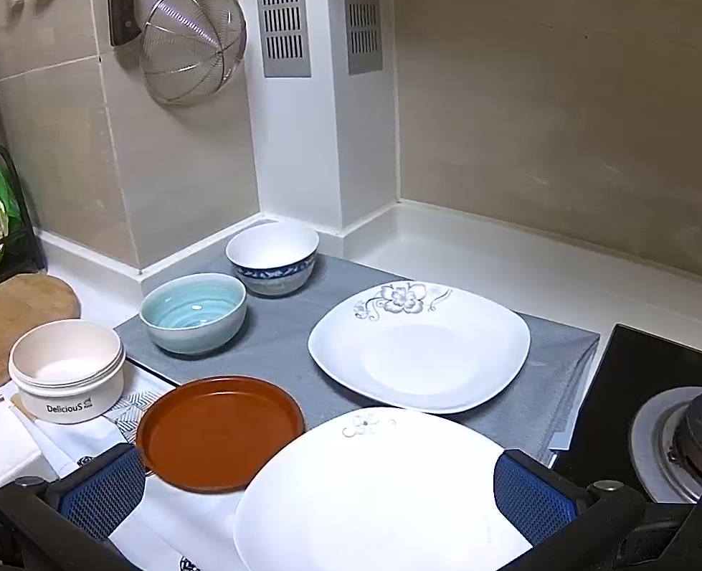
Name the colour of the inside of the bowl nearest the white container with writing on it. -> Light turquoise
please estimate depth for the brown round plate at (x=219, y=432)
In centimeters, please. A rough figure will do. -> 46
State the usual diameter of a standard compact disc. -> 12 centimetres
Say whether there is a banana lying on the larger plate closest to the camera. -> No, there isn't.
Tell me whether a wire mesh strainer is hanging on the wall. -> Yes, a wire mesh strainer is hanging at the upper left.
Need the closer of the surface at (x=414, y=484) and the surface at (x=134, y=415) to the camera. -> surface at (x=414, y=484)
